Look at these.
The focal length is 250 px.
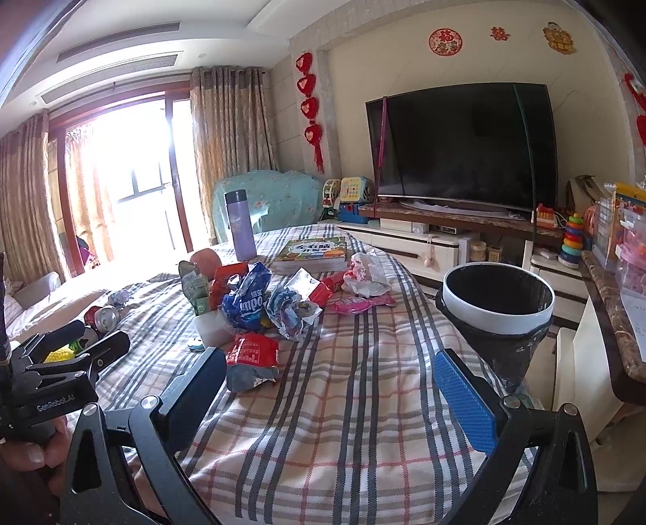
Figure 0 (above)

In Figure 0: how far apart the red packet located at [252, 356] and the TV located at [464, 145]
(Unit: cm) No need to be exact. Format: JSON {"estimate_cm": 142}
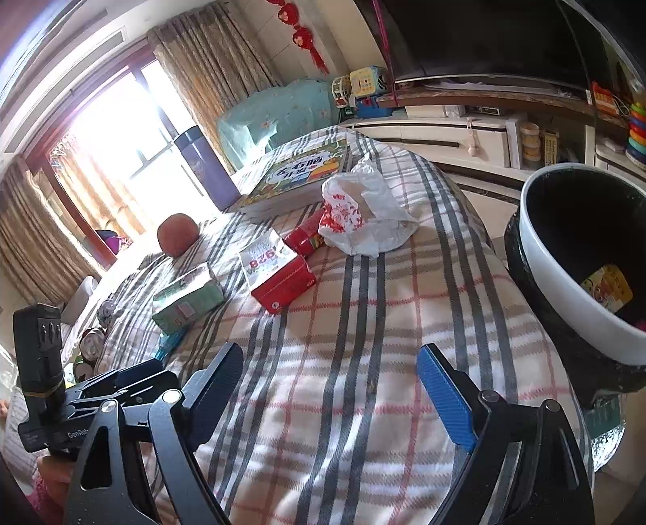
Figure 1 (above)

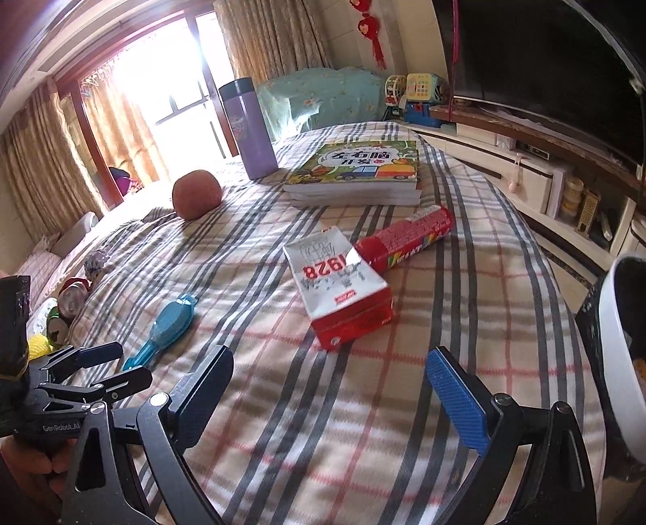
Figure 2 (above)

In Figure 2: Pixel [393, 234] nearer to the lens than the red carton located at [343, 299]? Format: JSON {"estimate": false}
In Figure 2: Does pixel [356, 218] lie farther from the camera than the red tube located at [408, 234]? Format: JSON {"estimate": true}
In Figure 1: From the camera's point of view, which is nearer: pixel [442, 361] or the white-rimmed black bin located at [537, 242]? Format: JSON {"estimate": "pixel [442, 361]"}
